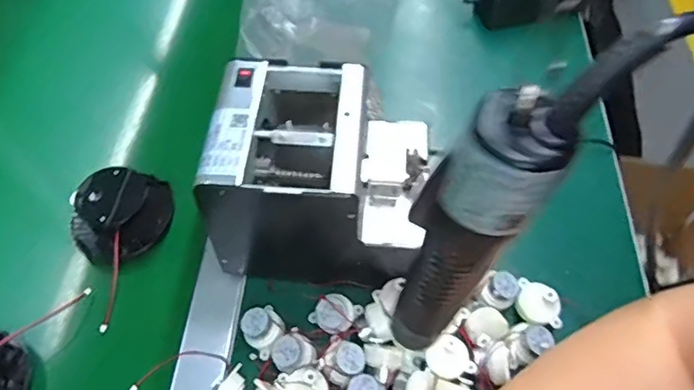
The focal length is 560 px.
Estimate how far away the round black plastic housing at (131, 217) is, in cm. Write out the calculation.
Edge pixels: (71, 216), (173, 216)
True span ≈ 9.6 cm
Span in the image = 173 - 71 = 102 px
Distance from the camera = focal length × true span / span in the image = 560 × 9.6 / 102 = 52.7 cm
